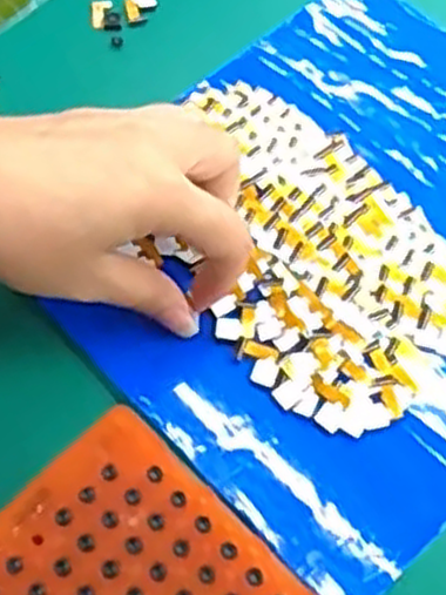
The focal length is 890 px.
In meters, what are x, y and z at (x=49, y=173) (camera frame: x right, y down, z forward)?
(-0.055, -0.039, 0.275)

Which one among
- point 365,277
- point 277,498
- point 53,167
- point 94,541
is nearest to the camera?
point 94,541

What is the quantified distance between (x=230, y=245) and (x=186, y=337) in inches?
1.80

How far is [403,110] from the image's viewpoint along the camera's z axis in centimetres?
40.3

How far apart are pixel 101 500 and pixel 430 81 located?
0.854 ft

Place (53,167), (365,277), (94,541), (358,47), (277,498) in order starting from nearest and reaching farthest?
(94,541) < (53,167) < (277,498) < (365,277) < (358,47)

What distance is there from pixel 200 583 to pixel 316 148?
20.8 centimetres

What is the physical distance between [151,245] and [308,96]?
10.8 centimetres

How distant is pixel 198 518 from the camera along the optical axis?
0.806ft

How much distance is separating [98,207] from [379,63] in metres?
0.195

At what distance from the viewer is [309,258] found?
36.0 centimetres

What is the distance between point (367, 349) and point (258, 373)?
0.042 meters

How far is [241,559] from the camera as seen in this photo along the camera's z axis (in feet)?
0.795

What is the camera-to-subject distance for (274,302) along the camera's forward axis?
13.89 inches

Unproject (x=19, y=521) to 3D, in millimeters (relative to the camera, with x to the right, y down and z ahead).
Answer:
(-54, 59, 240)

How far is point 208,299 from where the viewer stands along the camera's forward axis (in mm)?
341

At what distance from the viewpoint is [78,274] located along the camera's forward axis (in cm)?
29.5

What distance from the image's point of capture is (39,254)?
284 mm

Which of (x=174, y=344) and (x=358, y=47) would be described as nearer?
(x=174, y=344)

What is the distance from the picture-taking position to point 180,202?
0.296m

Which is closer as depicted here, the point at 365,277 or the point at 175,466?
the point at 175,466

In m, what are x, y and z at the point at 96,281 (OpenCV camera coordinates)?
(-0.043, -0.006, 0.300)

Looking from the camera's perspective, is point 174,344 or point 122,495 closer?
point 122,495
